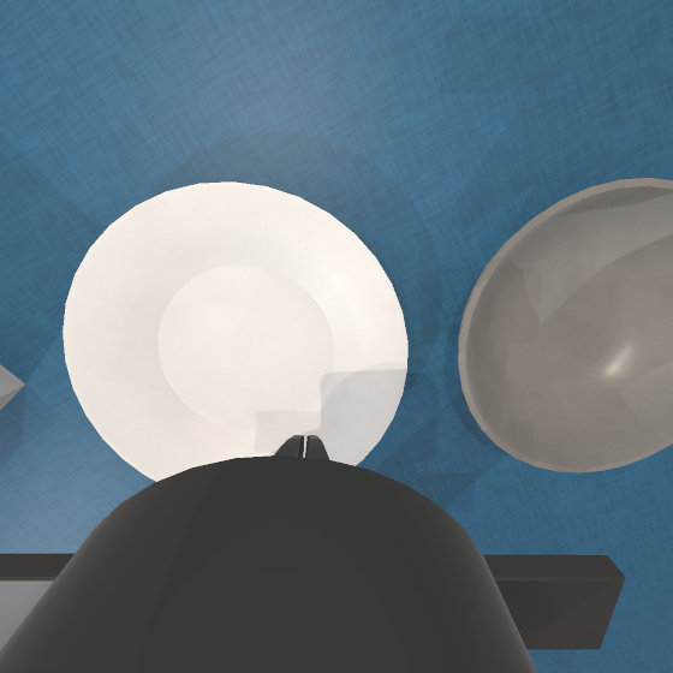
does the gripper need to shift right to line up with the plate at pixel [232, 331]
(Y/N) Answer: N
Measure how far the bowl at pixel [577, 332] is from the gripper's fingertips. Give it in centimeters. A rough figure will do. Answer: 16 cm
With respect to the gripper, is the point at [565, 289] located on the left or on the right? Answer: right
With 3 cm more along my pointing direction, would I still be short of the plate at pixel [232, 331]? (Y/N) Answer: Y
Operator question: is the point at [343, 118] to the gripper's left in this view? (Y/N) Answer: N
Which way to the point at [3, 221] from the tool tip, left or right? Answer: left
